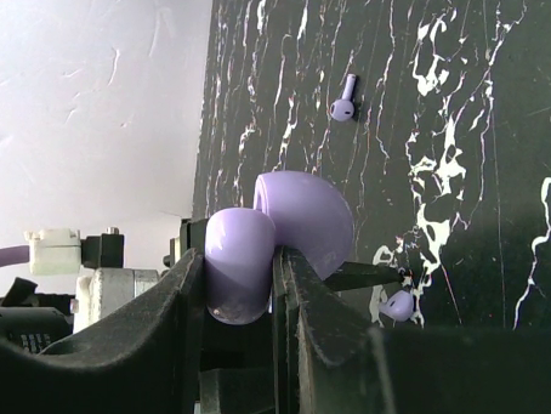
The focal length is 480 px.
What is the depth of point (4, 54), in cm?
71.2
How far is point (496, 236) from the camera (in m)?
0.21
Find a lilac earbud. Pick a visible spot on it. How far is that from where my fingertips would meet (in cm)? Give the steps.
Where the fingertips would meet: at (241, 255), depth ≈ 14.9 cm
Lilac earbud: at (344, 108), depth ≈ 32.9 cm
Ahead = object depth − fingertip depth = 32.9 − 14.9 = 18.0 cm
Right of the fingertips ≈ 6.1 cm
Down from the fingertips ≈ -8.0 cm
Distance = √(ahead² + right² + down²) = √(18.0² + 6.1² + (-8.0)²) = 20.6 cm
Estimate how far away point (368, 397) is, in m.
0.04
